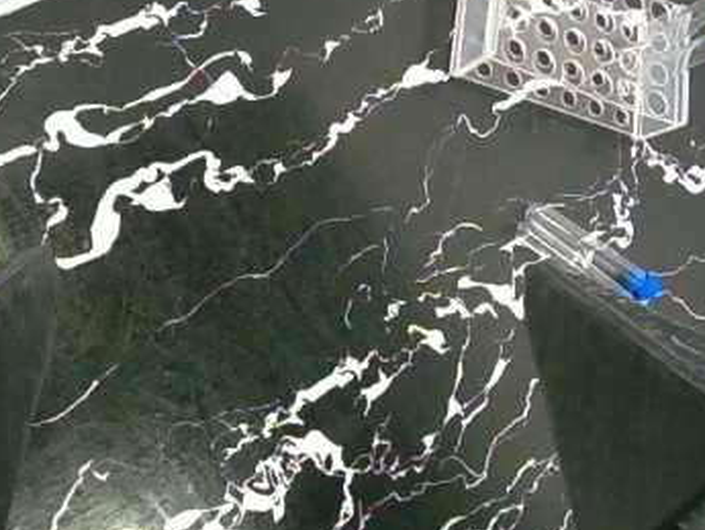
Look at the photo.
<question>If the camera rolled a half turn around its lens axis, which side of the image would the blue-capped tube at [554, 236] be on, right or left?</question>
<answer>left</answer>
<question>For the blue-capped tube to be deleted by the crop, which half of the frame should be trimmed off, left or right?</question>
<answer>right</answer>
